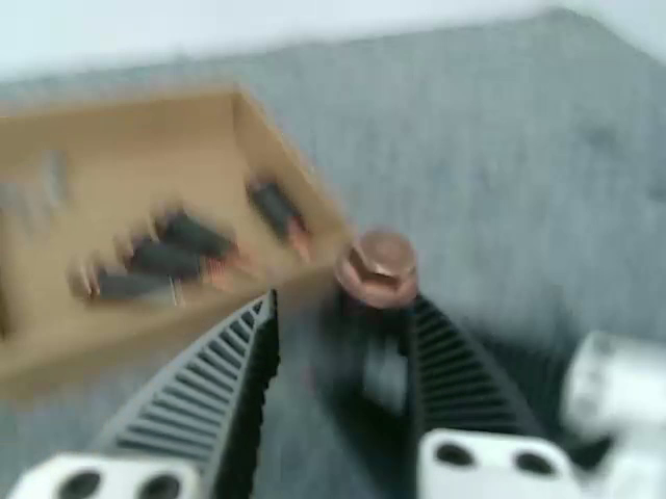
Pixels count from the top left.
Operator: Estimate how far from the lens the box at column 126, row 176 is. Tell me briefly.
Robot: Around 0.28 m.
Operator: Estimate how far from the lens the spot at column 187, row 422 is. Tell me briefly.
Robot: Around 0.08 m.
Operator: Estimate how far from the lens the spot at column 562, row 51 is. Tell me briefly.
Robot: Around 0.51 m.
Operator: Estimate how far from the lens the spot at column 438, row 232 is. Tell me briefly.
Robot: Around 0.31 m.
